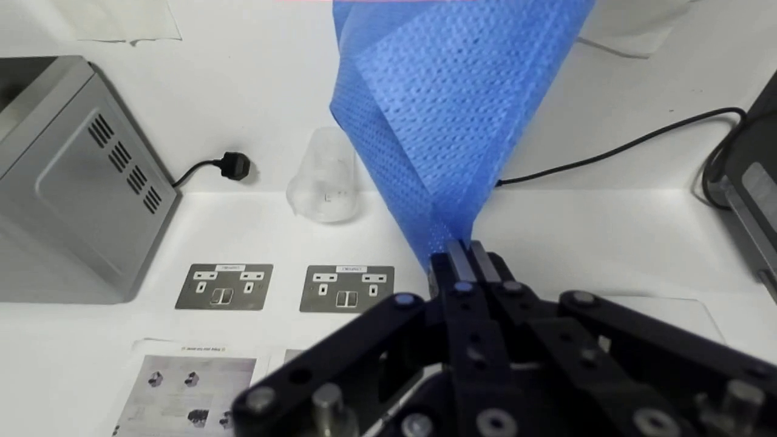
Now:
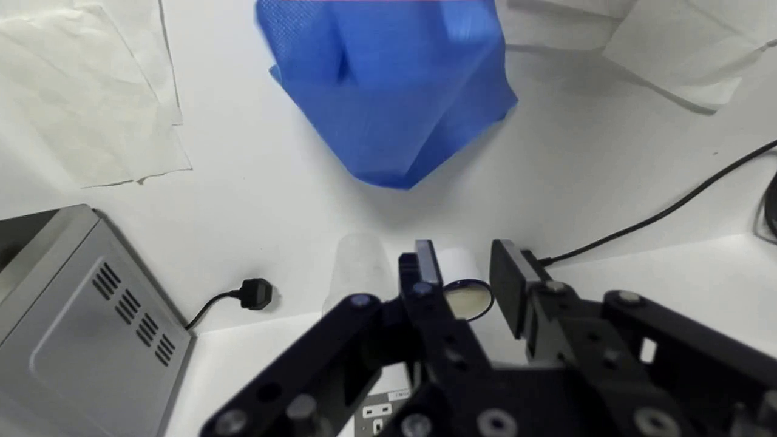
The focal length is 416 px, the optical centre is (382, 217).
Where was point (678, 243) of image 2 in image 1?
[620, 187]
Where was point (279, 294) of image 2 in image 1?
[257, 170]
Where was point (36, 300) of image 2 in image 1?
[39, 137]
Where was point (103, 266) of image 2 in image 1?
[98, 116]
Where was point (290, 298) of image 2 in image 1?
[265, 175]
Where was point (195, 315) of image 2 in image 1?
[181, 176]
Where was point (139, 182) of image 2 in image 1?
[132, 43]
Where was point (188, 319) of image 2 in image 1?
[175, 178]
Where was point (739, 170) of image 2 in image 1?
[688, 129]
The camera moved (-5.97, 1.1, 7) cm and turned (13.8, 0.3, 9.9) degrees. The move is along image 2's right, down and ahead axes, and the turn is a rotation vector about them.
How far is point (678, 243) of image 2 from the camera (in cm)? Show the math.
In image 1: (620, 187)
Lens distortion: small
With the camera's turn undone = (620, 187) rotated by (-13.8, -0.3, -9.9) degrees = (617, 247)
Shift in x = 617 − 678 = -61 px
Pixels from centre = 617 − 382 = 235 px
Depth = (focal length × move right − pixels from centre × move ahead) ÷ shift = (416 × (-5.97) − 235 × 7) ÷ (-61) = (-2483.52 − 1645) ÷ (-61) = -4128.52 ÷ (-61) = 67.7 cm
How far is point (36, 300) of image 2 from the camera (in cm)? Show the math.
In image 1: (39, 137)
Lens distortion: small
With the camera's turn undone = (39, 137) rotated by (-13.8, -0.3, -9.9) degrees = (35, 298)
Shift in y = 298 − 300 = -2 px, too small to triangulate
Estimated depth ≈ 43.1 cm
